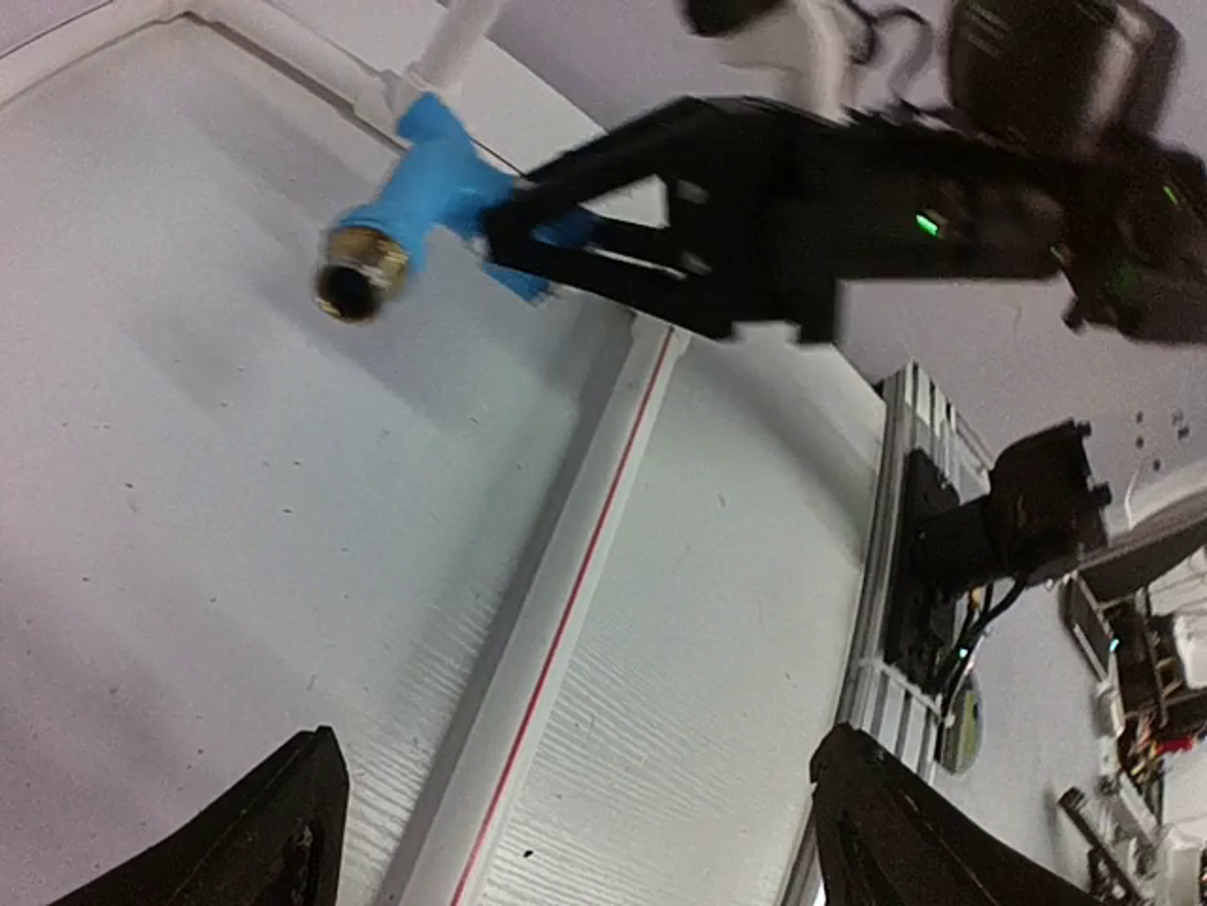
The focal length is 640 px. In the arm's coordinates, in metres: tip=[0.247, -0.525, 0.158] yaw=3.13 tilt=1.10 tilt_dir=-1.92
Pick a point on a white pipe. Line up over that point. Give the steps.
White pipe: at (442, 872)
Where the gripper would land: (362, 770)
Offset right in the picture ≈ 0.028 m
Offset up in the picture ≈ -0.036 m
Picture right, in the arm's axes = (cos(yaw), sin(yaw)) = (cos(3.13), sin(3.13)) = (-1.000, 0.012)
Picture up, in the arm's axes = (-sin(yaw), cos(yaw)) = (-0.012, -1.000)
Move = offset right * picture right + offset up * picture up = 0.028 * (-1.000, 0.012) + (-0.036) * (-0.012, -1.000) = (-0.028, 0.036) m
New position = tip + move = (0.247, -0.525) + (-0.028, 0.036) = (0.219, -0.489) m
Distance to move = sqrt((-0.028)^2 + 0.036^2) = 0.046 m
Lined up already (within 0.02 m)? 0.046 >= 0.02, so no
